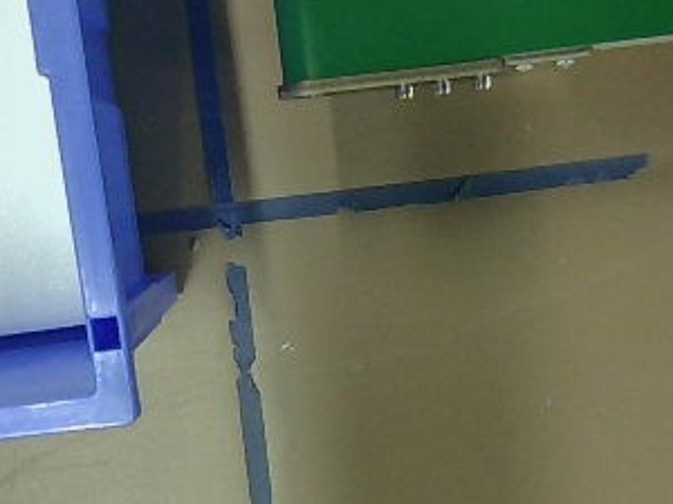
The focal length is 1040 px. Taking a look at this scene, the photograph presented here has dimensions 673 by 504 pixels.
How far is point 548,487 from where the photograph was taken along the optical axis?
0.468m

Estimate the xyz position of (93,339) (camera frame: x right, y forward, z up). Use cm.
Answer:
(-7.6, 31.9, -2.7)

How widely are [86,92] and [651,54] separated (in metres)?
0.254

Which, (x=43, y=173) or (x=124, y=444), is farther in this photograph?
(x=124, y=444)

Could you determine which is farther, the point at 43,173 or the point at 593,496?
the point at 593,496

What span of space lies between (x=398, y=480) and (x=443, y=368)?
55mm

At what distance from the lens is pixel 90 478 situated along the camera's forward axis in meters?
0.462

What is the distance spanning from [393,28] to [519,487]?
0.708 feet

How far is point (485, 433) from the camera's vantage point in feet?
1.526

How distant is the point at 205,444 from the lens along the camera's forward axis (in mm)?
462

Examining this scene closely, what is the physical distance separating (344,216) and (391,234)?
0.072ft

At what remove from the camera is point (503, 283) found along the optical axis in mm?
459

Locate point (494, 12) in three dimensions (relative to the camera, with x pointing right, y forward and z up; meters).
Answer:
(0.056, 0.380, 0.086)

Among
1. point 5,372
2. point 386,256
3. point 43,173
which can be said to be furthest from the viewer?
point 386,256

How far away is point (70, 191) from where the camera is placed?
1.034ft

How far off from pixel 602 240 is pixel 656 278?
0.096 feet

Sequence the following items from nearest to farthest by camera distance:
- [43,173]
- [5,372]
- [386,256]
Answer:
[5,372] < [43,173] < [386,256]

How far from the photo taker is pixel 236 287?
0.456m

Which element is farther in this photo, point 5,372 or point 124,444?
point 124,444

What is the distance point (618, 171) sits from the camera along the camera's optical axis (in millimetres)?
457

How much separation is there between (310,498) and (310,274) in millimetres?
102

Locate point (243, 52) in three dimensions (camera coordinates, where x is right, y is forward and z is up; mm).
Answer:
(-40, 448, 85)

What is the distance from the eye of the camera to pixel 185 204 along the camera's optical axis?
1.485 ft
